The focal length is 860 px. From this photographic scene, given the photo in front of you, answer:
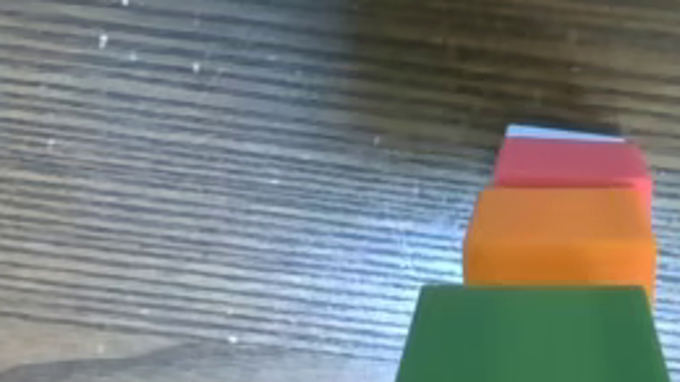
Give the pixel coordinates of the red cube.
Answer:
(574, 166)

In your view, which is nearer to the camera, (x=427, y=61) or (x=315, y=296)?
(x=427, y=61)

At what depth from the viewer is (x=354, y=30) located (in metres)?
0.188

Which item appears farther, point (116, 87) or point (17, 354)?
point (17, 354)

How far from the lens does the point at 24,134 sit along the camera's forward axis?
213 millimetres

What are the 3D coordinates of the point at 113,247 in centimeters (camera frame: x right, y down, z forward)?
(-5.1, 1.3, 21.6)

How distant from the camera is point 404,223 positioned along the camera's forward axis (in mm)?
198

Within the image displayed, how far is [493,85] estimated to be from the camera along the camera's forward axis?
18.4 centimetres

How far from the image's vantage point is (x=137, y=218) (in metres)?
0.213

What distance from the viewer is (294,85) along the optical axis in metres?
0.194

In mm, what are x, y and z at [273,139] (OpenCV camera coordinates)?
(-14, -11, 199)

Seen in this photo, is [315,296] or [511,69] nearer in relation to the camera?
[511,69]

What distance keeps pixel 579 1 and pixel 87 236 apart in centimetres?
12.6

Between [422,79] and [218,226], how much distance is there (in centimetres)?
5.9

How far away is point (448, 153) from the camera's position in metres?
0.190

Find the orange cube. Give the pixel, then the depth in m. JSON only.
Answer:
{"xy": [561, 236], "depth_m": 0.119}

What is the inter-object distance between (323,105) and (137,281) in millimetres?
64

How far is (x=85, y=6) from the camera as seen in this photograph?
0.201 m

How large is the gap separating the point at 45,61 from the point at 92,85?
11mm
